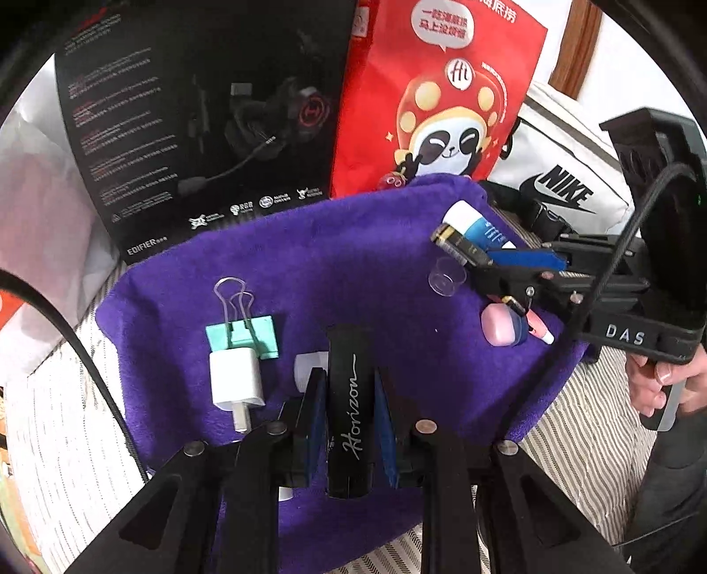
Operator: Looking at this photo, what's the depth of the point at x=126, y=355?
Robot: about 0.114 m
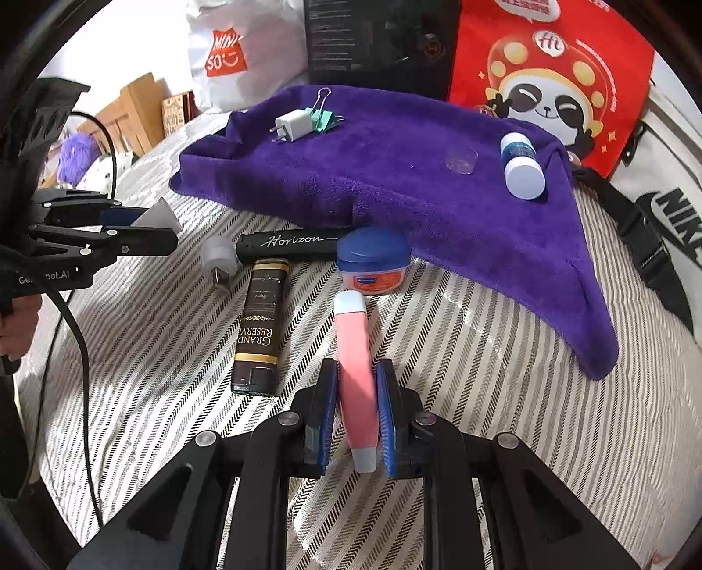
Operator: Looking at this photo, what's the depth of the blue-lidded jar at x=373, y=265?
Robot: about 0.121 m
